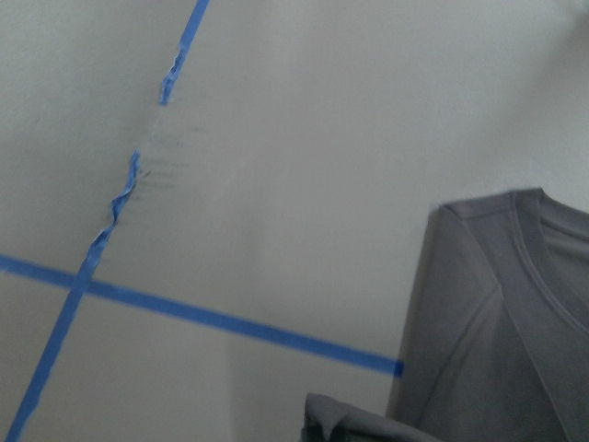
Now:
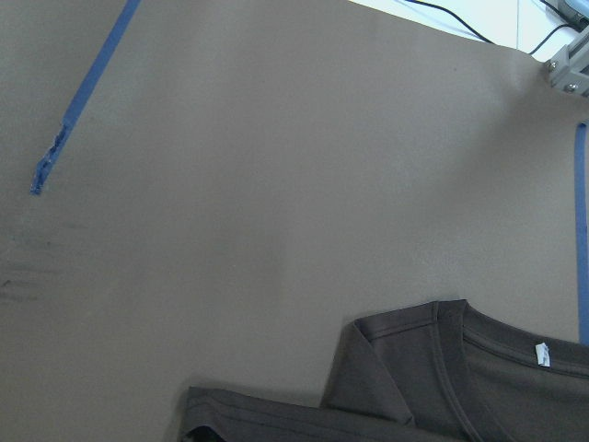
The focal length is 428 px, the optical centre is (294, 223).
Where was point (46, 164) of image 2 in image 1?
[169, 81]
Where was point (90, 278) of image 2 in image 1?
[214, 170]
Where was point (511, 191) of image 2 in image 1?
[579, 98]
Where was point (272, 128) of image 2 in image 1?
[357, 48]
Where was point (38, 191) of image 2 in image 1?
[165, 103]
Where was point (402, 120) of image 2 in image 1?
[474, 38]
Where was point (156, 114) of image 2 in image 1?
[256, 39]
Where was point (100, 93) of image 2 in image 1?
[207, 22]
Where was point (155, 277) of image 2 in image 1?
[267, 170]
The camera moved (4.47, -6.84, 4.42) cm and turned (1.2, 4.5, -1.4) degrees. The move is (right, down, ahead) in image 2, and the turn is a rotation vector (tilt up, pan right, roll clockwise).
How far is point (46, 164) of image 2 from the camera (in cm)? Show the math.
In image 1: (169, 81)
Lens distortion: small
With the camera's turn undone = (169, 81) rotated by (-1.2, -4.5, 1.4) degrees = (136, 84)
Parallax in x = 136 - 46 = 90 px
Pixels from centre = 136 - 294 = -158 px
Depth = (focal length × move right - pixels from centre × move ahead) / parallax = (428 × 4.47 - (-158) × 4.42) / 90 = (1913.16 - (-698.36)) / 90 = 2611.52 / 90 = 29.0 cm
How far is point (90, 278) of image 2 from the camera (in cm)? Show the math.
In image 1: (214, 170)
Lens distortion: small
With the camera's turn undone = (214, 170) rotated by (-1.2, -4.5, 1.4) degrees = (180, 176)
Parallax in y = 176 - 278 = -102 px
Pixels from centre = 176 - 223 = -47 px
Depth = (focal length × move down - pixels from centre × move ahead) / parallax = (428 × (-6.84) - (-47) × 4.42) / (-102) = (-2927.52 - (-207.74)) / (-102) = -2719.78 / (-102) = 26.7 cm
